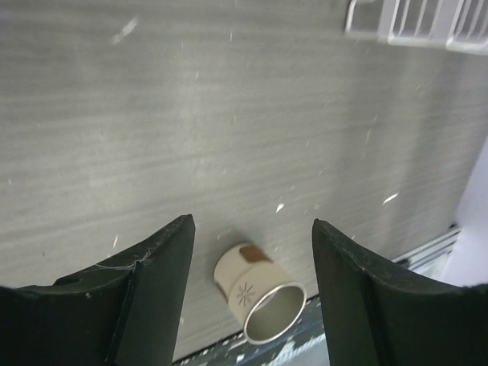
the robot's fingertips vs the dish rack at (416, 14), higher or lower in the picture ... lower
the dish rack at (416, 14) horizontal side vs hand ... right
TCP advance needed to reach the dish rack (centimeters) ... 30.8
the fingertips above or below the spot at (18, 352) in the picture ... above
